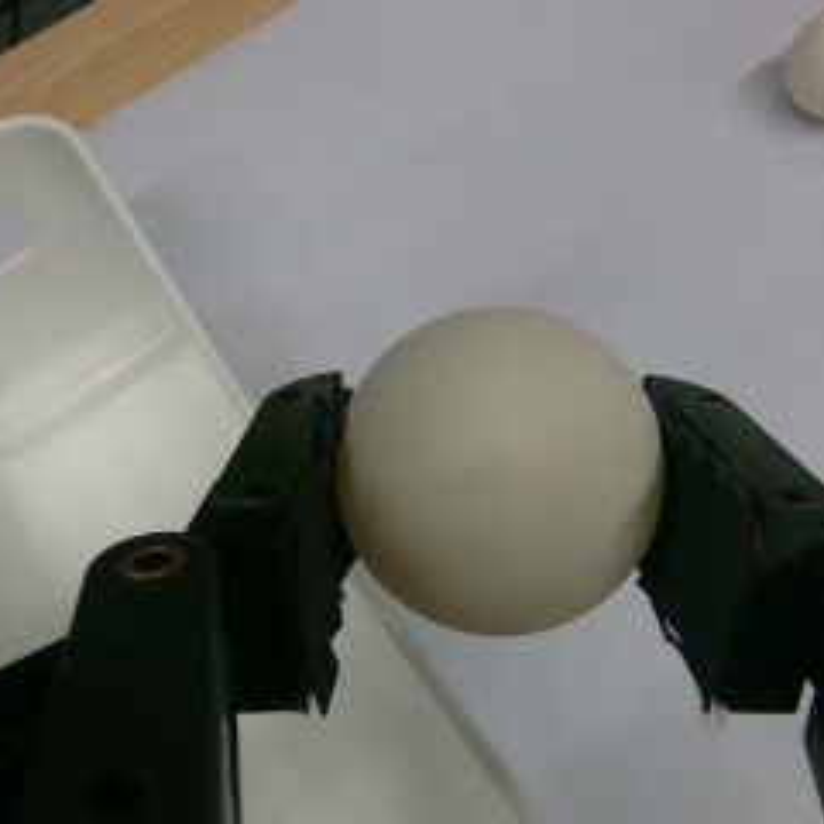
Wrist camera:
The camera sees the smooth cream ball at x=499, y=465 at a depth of 8.1 centimeters.
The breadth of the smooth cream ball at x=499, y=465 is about 3.9 centimeters.
